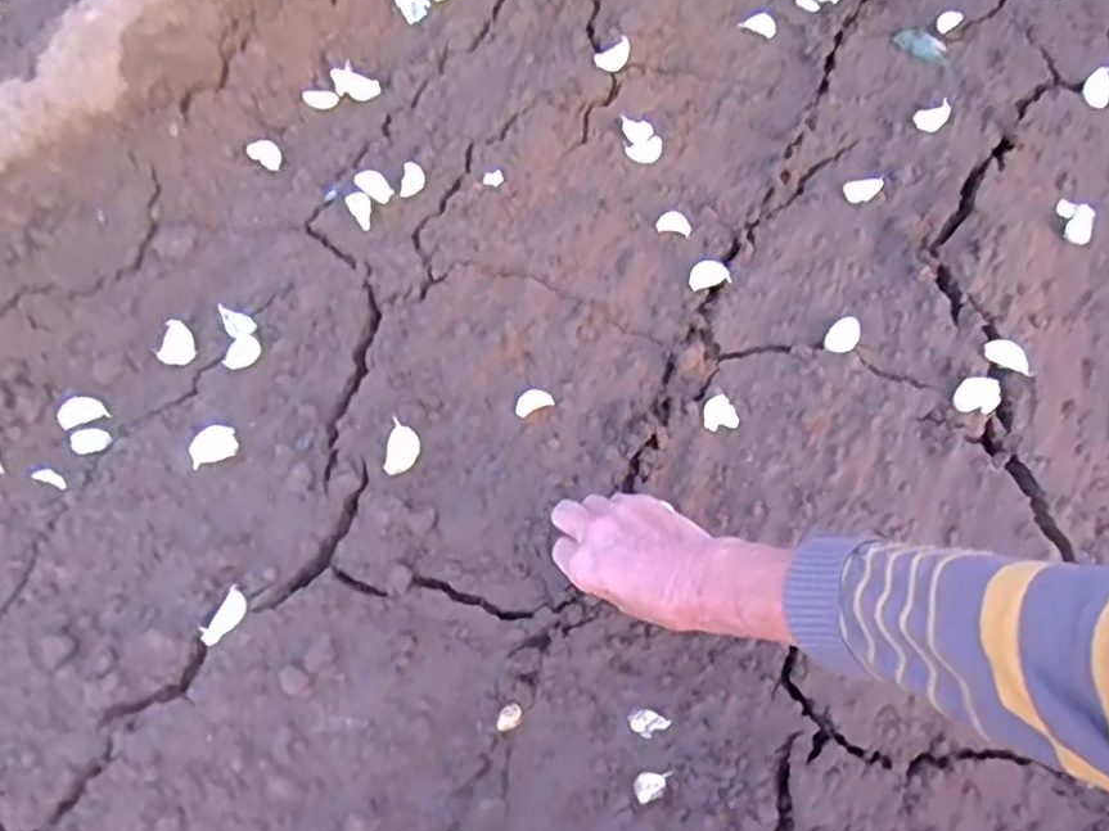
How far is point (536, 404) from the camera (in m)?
0.64
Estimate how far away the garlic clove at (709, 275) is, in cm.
70.0
